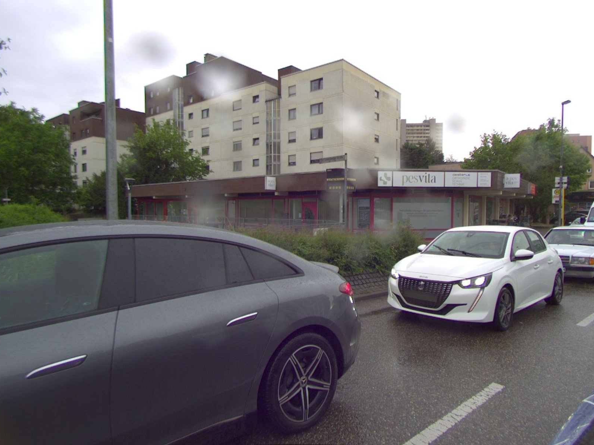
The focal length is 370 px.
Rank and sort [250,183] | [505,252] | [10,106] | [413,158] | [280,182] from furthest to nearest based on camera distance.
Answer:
[413,158]
[250,183]
[280,182]
[10,106]
[505,252]

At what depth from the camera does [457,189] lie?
72.5ft

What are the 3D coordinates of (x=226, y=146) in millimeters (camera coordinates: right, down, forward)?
(-10064, -10471, 52453)

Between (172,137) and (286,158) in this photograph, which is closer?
(172,137)

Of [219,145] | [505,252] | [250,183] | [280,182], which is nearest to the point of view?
[505,252]

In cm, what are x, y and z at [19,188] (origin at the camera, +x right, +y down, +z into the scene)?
(-3093, -368, 4121)

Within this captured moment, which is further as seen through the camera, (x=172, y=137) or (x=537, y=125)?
(x=537, y=125)

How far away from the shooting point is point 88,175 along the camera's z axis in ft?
198

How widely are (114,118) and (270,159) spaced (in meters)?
43.1

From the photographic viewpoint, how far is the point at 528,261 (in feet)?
18.8

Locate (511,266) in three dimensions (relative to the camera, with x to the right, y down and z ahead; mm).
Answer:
(3128, 619, 5347)

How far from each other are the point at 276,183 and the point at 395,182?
26.2 ft

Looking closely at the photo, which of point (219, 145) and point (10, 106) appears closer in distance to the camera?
point (10, 106)

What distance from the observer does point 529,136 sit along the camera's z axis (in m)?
42.9

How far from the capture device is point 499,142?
140 feet

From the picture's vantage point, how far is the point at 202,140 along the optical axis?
2200 inches

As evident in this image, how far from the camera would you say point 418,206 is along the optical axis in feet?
71.2

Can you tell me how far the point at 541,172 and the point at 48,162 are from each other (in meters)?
49.6

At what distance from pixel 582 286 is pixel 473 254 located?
5.37 metres

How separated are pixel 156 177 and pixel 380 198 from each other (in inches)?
1049

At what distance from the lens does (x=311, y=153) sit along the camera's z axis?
43.1 m

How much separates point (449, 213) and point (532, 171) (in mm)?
22756

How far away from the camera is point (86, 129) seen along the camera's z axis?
6092 cm
